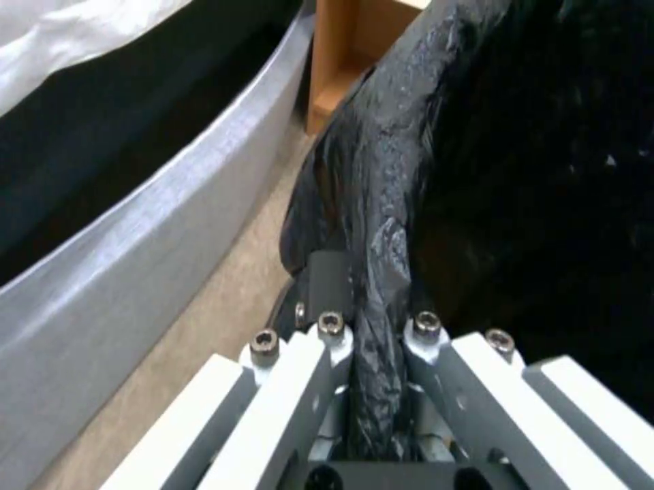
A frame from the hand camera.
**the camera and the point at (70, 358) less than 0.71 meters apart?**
Yep.

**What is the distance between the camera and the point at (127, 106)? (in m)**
0.343 meters.

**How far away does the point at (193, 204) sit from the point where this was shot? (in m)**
0.436 meters.

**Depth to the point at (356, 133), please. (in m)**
0.125 meters.

